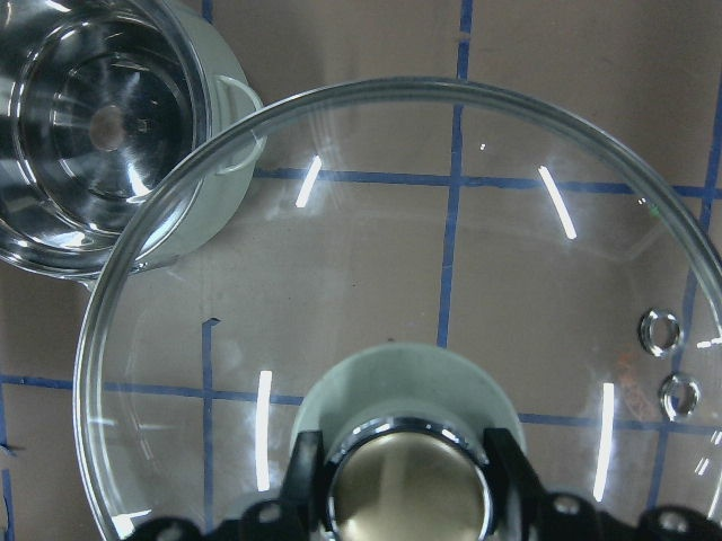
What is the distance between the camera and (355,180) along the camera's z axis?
511mm

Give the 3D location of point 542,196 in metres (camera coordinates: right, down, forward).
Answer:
(0.170, -0.071, 0.500)

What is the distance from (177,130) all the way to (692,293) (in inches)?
20.04

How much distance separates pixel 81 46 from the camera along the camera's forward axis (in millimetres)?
462

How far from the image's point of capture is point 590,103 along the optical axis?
18.97 inches

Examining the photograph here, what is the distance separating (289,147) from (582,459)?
1.430 ft

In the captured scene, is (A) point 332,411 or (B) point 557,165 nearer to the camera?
(A) point 332,411

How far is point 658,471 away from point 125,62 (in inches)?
25.70

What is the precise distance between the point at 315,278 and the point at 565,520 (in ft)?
1.436

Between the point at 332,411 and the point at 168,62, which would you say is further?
the point at 168,62

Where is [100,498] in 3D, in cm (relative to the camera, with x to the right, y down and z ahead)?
(-9.9, 8.6, 19.7)

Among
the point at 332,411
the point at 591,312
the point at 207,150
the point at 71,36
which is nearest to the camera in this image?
the point at 332,411

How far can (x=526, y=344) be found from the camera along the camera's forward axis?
527mm

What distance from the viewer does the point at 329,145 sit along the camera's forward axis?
0.507m

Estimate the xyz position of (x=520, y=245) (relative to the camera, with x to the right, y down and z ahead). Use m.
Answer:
(0.153, -0.025, 0.510)

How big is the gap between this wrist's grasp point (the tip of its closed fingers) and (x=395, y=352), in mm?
33

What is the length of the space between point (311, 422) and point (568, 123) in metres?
0.136

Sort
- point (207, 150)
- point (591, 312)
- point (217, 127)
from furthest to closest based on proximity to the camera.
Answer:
1. point (591, 312)
2. point (217, 127)
3. point (207, 150)

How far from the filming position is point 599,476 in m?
0.545

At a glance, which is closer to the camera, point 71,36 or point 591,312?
point 71,36

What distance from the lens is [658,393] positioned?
20.68 inches

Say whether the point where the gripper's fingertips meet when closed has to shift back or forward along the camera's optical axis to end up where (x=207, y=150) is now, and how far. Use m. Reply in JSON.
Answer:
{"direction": "forward", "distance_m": 0.031}

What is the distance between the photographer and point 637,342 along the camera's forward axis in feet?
1.699

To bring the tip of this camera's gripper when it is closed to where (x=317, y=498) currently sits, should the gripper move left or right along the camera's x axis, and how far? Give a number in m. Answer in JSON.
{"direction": "left", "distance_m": 0.024}

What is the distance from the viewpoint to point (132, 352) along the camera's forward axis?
56.1 centimetres

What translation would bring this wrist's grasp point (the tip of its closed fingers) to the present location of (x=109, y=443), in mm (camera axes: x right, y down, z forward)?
(-110, 9, 42)

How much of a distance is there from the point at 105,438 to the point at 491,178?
403 mm
